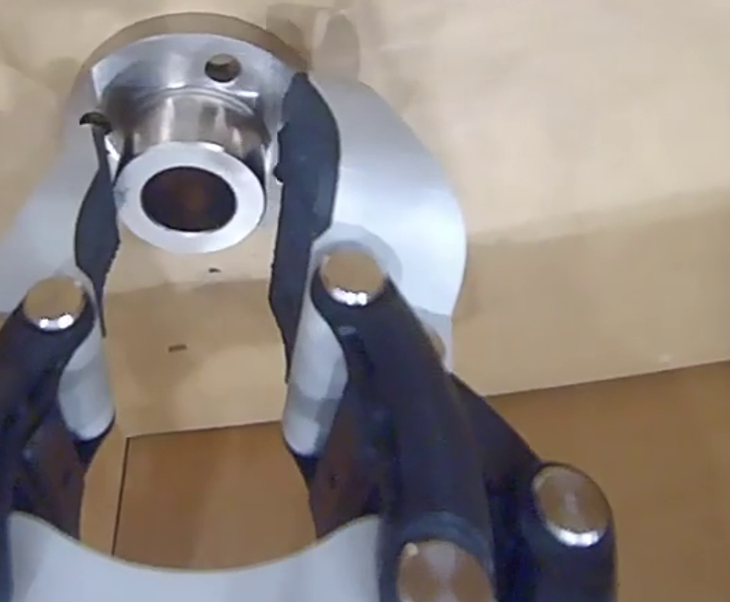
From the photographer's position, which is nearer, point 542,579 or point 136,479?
point 542,579

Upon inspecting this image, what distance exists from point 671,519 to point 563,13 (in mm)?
145

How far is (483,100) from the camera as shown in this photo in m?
0.136

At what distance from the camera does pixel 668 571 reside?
200 mm

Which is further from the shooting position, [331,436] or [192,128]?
[192,128]

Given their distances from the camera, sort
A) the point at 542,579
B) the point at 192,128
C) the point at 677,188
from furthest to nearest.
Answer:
the point at 677,188, the point at 192,128, the point at 542,579

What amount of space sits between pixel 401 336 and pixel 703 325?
155mm

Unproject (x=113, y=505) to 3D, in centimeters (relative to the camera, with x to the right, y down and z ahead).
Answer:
(-8.5, 7.0, 22.7)

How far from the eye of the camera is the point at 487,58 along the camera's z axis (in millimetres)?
128

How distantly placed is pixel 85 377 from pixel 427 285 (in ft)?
0.155

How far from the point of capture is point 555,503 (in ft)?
0.258

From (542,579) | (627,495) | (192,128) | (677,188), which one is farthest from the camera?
(627,495)

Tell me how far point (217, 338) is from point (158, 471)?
2.62 inches

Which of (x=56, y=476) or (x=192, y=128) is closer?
(x=56, y=476)

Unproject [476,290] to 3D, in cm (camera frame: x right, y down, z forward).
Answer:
(2.8, -0.3, 18.7)

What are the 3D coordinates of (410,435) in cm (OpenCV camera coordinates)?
(0.4, 1.4, 7.5)

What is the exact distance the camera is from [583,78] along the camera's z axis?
0.442 ft

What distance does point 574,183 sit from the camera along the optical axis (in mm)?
158

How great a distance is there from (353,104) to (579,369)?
0.142 meters

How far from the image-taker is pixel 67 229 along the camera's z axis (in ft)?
0.300

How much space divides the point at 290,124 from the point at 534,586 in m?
0.074

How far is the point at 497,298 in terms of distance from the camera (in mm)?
190

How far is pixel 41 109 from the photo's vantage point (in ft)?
0.404
